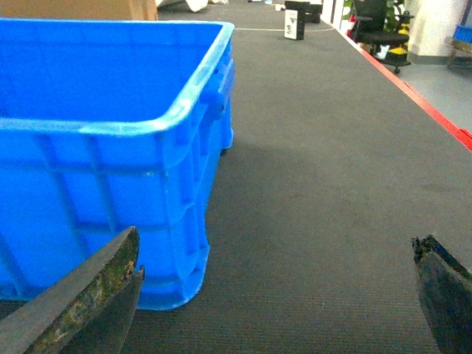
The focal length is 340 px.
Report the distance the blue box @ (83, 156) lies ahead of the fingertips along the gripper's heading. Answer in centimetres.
Around 8.8 cm.
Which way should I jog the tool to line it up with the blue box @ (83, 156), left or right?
Left.
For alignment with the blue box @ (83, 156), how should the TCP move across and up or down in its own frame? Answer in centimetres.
Left 10.2 cm / down 2.1 cm.
